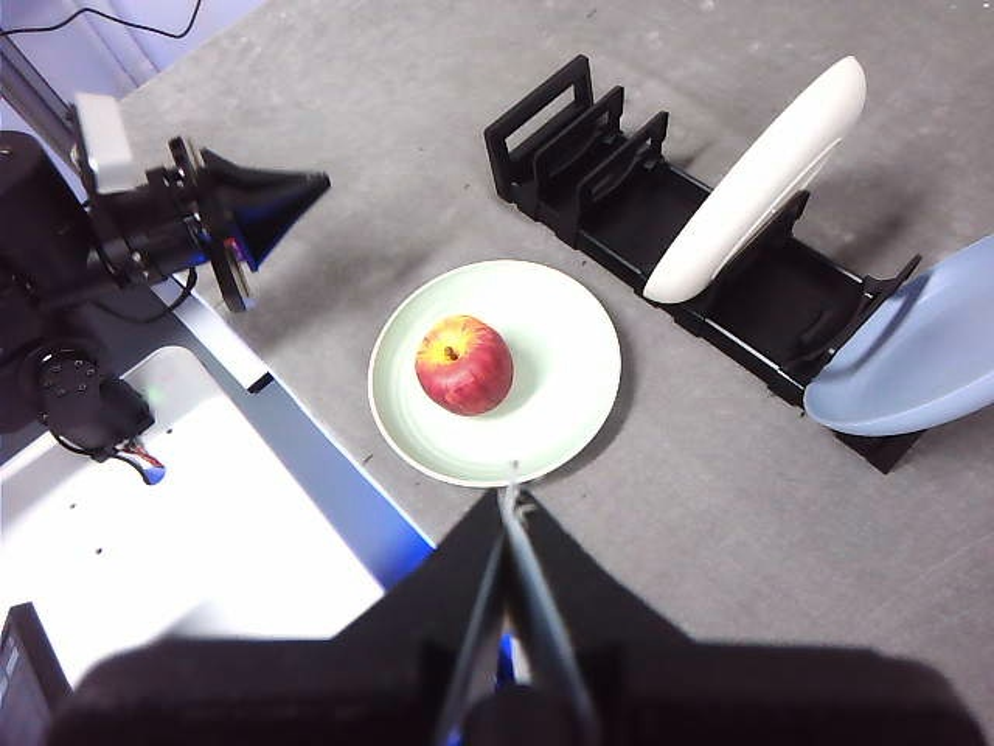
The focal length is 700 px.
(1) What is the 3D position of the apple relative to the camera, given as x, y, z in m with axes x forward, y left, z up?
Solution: (0.503, 0.033, 0.004)
